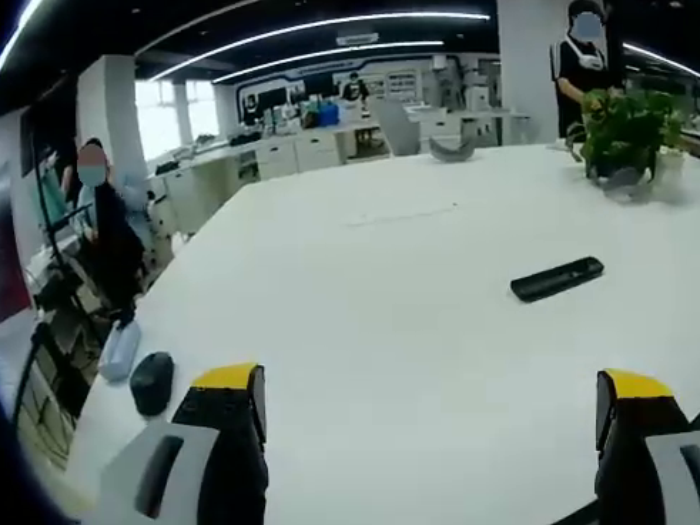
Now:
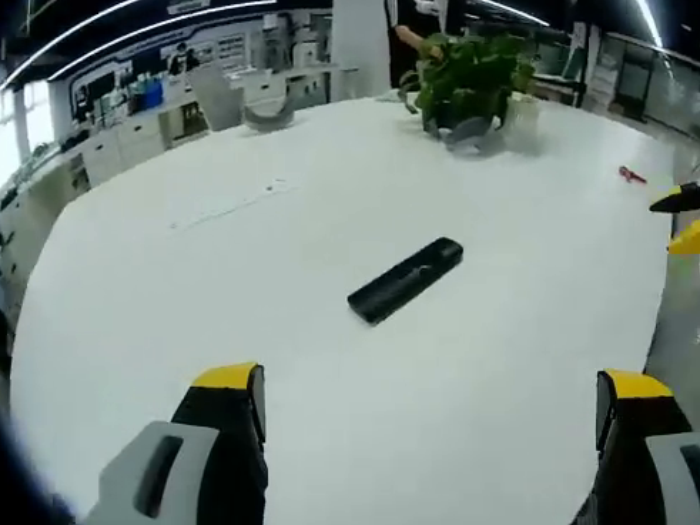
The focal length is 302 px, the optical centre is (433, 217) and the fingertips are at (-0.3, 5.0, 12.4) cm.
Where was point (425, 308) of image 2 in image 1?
[569, 303]
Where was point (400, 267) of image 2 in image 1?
[554, 270]
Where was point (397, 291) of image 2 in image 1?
[550, 285]
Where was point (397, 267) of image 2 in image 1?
[552, 269]
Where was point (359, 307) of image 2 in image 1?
[519, 290]
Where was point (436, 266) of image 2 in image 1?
[583, 274]
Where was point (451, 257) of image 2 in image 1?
[594, 271]
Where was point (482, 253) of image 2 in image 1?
[621, 274]
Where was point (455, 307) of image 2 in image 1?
[590, 305]
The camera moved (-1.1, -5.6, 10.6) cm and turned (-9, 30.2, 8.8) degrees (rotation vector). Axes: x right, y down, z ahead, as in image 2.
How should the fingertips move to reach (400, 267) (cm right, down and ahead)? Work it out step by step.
Match in image 1: (554, 270)
Lens distortion: small
Corrected for the turn = (554, 270) rotated by (9, -30.2, -8.8) degrees = (391, 214)
Disparity in y = 214 - 267 = -53 px
Pixels from centre = 214 - 217 = -3 px
Depth = (focal length · move down - pixels from centre · move ahead) / disparity = (302 · (-5.6) - (-3) · 10.6) / (-53) = (-1691.2 - (-31.8)) / (-53) = -1659.4 / (-53) = 31.3 cm
Right of the camera = (x - centre x) · depth / focal length = (400 - 433) · 31.3 / 302 = -3.4 cm
Down from the camera = (y - centre y) · depth / focal length = (267 - 217) · 31.3 / 302 = 5.2 cm
Offset = (right, down, depth) - fingertips = (-3.4, 5.2, 31.3) - (-0.3, 5.0, 12.4) = (-3.1, 0.2, 18.9) cm
Between the fingers? no
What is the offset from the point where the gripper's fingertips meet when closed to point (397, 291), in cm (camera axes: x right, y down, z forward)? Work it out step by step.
Match in image 1: (550, 285)
Lens distortion: small
Corrected for the turn = (550, 285) rotated by (9, -30.2, -8.8) degrees = (389, 228)
Disparity in y = 228 - 291 = -63 px
Pixels from centre = 228 - 217 = 11 px
Depth = (focal length · move down - pixels from centre · move ahead) / disparity = (302 · (-5.6) - 11 · 10.6) / (-63) = (-1691.2 - 116.6) / (-63) = -1807.8 / (-63) = 28.7 cm
Right of the camera ≈ -3.6 cm
Down from the camera ≈ 7.2 cm
Offset = (right, down, depth) - fingertips = (-3.6, 7.2, 28.7) - (-0.3, 5.0, 12.4) = (-3.3, 2.2, 16.3) cm
Between the fingers? no
